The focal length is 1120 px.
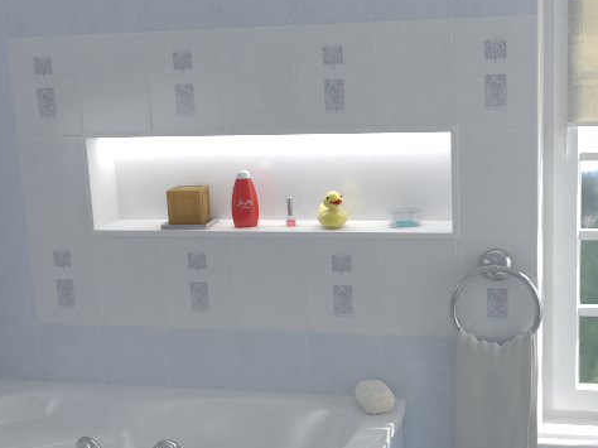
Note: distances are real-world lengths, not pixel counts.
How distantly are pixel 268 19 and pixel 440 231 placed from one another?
0.86 m

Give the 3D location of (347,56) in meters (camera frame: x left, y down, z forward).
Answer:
(-0.15, -0.52, 3.52)

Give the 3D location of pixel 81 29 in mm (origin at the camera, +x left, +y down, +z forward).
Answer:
(719, -640, 3760)

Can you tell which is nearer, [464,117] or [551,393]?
[464,117]

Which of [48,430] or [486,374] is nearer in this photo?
[486,374]

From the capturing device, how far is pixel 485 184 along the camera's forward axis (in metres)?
3.47

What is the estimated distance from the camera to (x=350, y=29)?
3.50 metres

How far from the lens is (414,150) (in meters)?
3.70

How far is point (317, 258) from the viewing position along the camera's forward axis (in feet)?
12.0

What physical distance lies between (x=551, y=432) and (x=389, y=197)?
0.94m

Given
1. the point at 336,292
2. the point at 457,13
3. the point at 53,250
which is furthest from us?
the point at 53,250

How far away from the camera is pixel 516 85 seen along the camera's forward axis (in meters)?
3.38

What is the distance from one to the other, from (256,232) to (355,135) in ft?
1.52

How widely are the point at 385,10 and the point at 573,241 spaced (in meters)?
0.95

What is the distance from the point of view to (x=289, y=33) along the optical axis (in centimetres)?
356

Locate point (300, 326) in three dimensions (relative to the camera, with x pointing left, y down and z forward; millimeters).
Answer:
(-7, 342, 3730)

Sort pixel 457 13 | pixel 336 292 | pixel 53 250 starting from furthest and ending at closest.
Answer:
pixel 53 250 → pixel 336 292 → pixel 457 13

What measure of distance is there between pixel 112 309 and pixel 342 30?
126cm

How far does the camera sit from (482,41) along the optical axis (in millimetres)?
3389

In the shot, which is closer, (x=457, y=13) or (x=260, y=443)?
(x=457, y=13)

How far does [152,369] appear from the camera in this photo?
3923mm

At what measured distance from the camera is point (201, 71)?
12.0ft

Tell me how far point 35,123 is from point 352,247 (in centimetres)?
118
